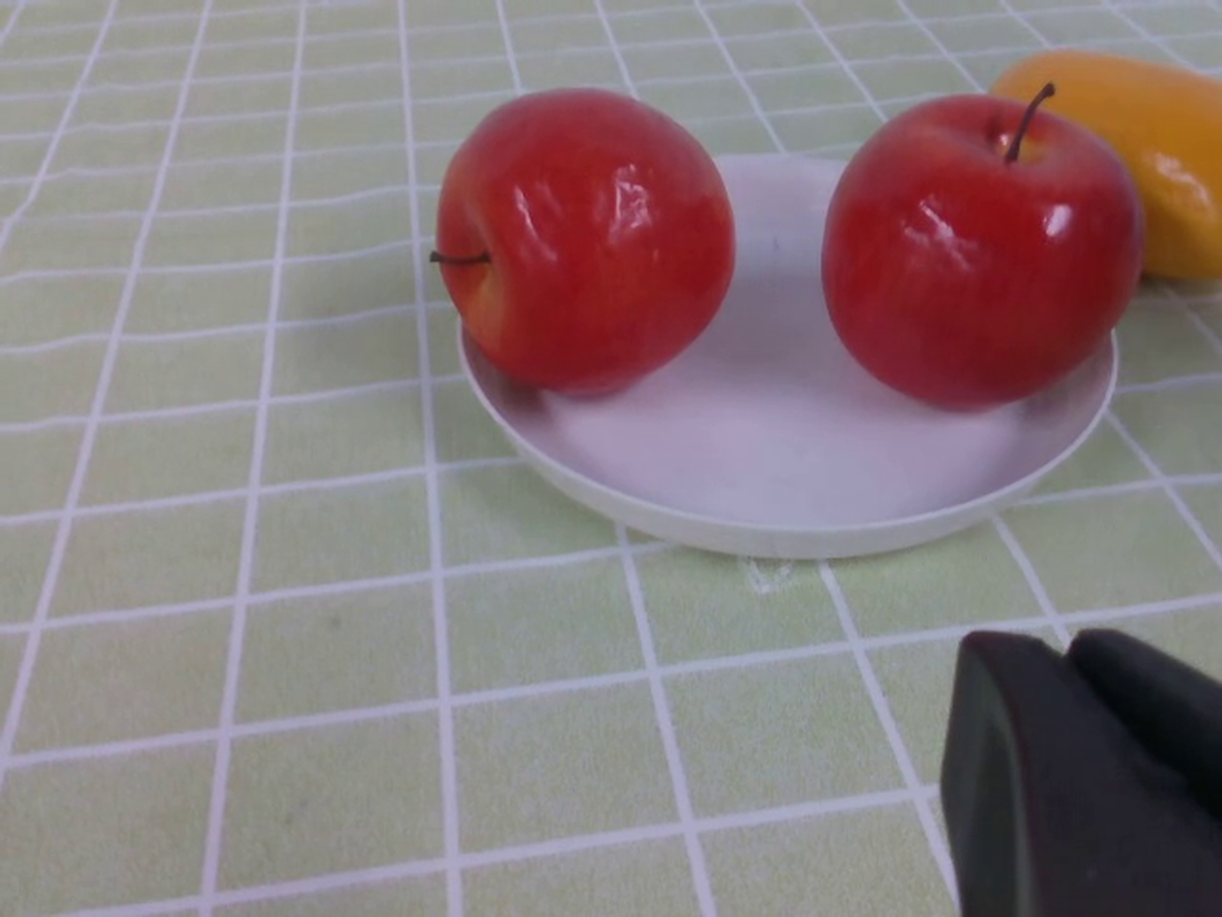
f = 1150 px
If you scanned the image starting at its right edge, which would you reach last, the mango or the apple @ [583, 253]?
Options: the mango | the apple
the apple
Does the mango sit sideways between the apple and the image's left edge?
Options: yes | no
no
Sweeping a ruler's edge top-to-bottom across the picture, which object does it meet first, the apple or the mango?
Options: the mango | the apple
the mango
